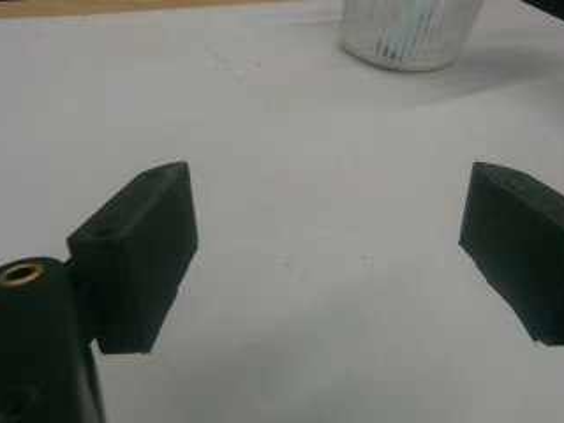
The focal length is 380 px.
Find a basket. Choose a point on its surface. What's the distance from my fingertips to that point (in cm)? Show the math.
Where the fingertips would meet: at (327, 195), depth ≈ 10.8 cm
Basket: at (409, 34), depth ≈ 32.5 cm
Ahead = object depth - fingertip depth = 32.5 - 10.8 = 21.7 cm
Right of the fingertips ≈ 8.0 cm
Down from the fingertips ≈ -14.7 cm
Distance = sqrt(ahead^2 + right^2 + down^2) = sqrt(21.7^2 + 8.0^2 + (-14.7)^2) = 27.4 cm
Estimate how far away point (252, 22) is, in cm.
39.1
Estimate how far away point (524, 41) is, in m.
0.483
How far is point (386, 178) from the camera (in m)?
0.243
